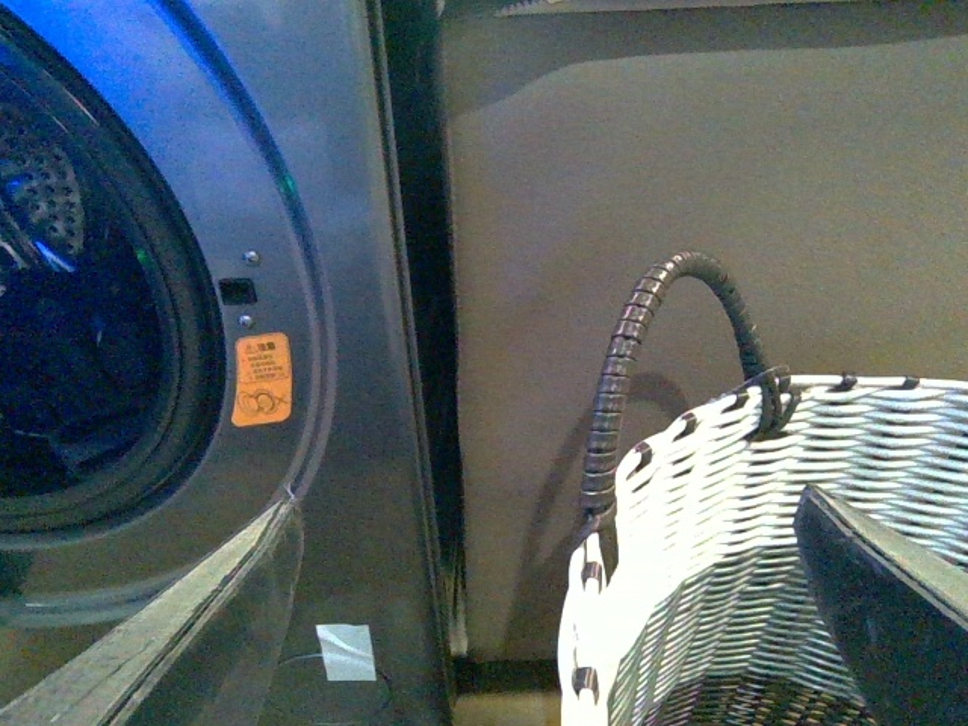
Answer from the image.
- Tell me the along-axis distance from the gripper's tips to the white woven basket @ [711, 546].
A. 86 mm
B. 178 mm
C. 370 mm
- B
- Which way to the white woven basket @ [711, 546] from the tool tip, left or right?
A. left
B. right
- B
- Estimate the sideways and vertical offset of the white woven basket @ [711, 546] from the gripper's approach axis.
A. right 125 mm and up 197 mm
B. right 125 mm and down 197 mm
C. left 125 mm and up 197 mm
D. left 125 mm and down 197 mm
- B
